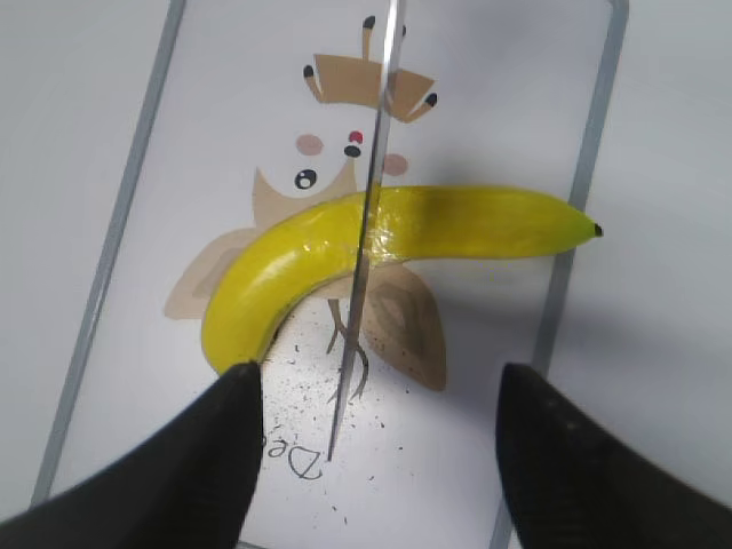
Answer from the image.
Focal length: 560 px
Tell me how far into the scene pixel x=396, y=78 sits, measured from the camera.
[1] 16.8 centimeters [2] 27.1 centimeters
2
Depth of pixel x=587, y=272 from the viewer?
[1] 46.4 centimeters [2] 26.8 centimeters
2
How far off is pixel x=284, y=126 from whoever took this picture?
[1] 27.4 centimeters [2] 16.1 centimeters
1
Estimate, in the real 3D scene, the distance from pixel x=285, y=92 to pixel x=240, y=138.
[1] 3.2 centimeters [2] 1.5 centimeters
1
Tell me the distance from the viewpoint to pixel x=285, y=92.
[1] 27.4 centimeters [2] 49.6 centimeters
1
